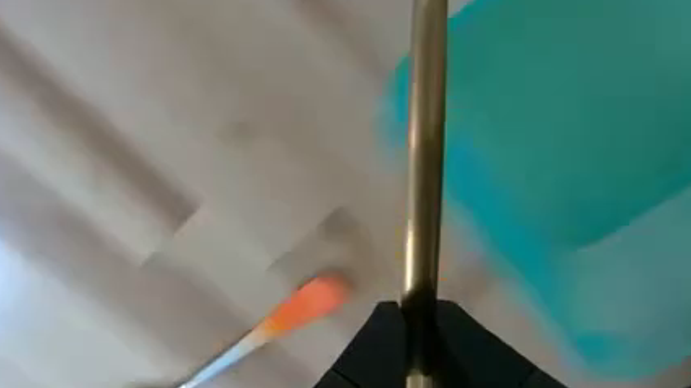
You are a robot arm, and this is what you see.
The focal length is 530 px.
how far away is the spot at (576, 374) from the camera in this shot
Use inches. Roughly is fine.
10 in.
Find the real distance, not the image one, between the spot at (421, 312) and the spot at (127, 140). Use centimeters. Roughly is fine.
17 cm.
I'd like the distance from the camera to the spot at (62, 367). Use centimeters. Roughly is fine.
28 cm.
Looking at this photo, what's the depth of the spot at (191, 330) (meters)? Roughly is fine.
0.26 m.
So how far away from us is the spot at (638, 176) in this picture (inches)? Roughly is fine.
8 in.
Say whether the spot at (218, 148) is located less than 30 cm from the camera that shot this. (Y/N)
Y.
